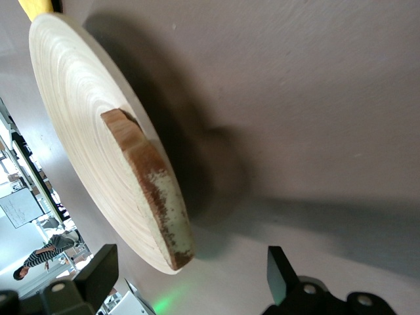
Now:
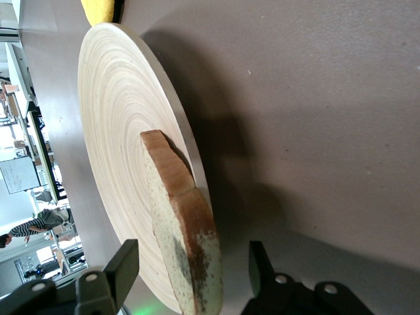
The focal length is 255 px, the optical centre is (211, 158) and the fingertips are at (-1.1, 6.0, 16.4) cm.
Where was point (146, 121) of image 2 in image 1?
[107, 104]
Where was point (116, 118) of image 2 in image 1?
[82, 112]
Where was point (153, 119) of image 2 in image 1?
[111, 99]
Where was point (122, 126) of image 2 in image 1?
[90, 119]
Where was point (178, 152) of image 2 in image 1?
[135, 121]
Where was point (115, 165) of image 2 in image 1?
[95, 159]
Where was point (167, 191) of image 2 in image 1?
[120, 148]
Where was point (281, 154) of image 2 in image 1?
[218, 94]
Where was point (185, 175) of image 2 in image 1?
[136, 132]
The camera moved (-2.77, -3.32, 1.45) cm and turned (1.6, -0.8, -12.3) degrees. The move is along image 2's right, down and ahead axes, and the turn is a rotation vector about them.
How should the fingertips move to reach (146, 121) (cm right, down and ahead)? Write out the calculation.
In image 1: (107, 104)
Lens distortion: small
Corrected for the turn = (107, 104) rotated by (-1.6, 0.8, 12.3) degrees = (125, 91)
Shift in y = 91 - 121 = -30 px
Pixels from centre = 91 - 158 = -67 px
Depth = (focal length * move down - pixels from centre * move ahead) / shift = (255 * (-3.32) - (-67) * 1.45) / (-30) = (-846.6 - (-97.15)) / (-30) = -749.45 / (-30) = 25.0 cm
Right of the camera = (x - centre x) * depth / focal length = (146 - 211) * 25.0 / 255 = -6.4 cm
Down from the camera = (y - centre y) * depth / focal length = (121 - 158) * 25.0 / 255 = -3.6 cm
Offset = (right, down, depth) - fingertips = (-6.4, -3.6, 25.0) - (-1.1, 6.0, 16.4) = (-5.3, -9.6, 8.6) cm
Between the fingers? no
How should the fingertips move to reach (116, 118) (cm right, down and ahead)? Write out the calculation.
In image 1: (82, 112)
Lens distortion: small
Corrected for the turn = (82, 112) rotated by (-1.6, 0.8, 12.3) degrees = (99, 94)
Shift in y = 94 - 118 = -24 px
Pixels from centre = 94 - 158 = -64 px
Depth = (focal length * move down - pixels from centre * move ahead) / shift = (255 * (-3.32) - (-64) * 1.45) / (-24) = (-846.6 - (-92.8)) / (-24) = -753.8 / (-24) = 31.4 cm
Right of the camera = (x - centre x) * depth / focal length = (116 - 211) * 31.4 / 255 = -11.7 cm
Down from the camera = (y - centre y) * depth / focal length = (118 - 158) * 31.4 / 255 = -4.9 cm
Offset = (right, down, depth) - fingertips = (-11.7, -4.9, 31.4) - (-1.1, 6.0, 16.4) = (-10.6, -10.9, 15.0) cm
Between the fingers? no
